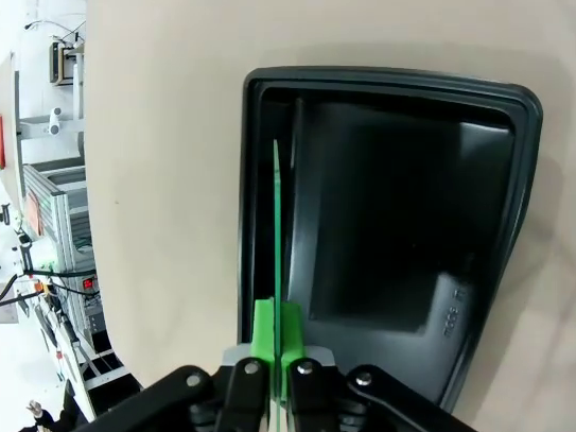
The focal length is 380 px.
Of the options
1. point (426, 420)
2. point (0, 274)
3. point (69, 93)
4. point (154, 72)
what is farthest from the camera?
point (69, 93)

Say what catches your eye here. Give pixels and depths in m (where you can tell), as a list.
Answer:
- black tray (388, 80): 0.132 m
- BCB (277, 220)

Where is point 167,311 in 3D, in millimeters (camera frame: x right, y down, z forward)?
(-122, 97, 364)

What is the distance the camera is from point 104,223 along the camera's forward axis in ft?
1.47

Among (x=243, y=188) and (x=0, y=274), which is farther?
(x=0, y=274)

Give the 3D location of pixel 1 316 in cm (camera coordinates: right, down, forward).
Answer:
(-197.6, 69.9, 202.7)

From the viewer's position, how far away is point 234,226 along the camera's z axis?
0.852 feet

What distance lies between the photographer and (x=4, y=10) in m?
1.89

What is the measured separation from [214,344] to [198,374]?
0.23 m

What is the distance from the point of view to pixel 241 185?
7.80 inches

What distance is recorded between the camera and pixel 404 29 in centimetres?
15.2

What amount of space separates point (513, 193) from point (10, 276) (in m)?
1.62

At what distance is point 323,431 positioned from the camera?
0.258 ft

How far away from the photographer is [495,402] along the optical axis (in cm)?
14.9

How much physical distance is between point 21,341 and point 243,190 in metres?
3.01

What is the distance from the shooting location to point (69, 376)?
157.1 centimetres

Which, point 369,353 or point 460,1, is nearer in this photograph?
point 460,1

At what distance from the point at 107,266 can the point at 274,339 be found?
1.395 feet
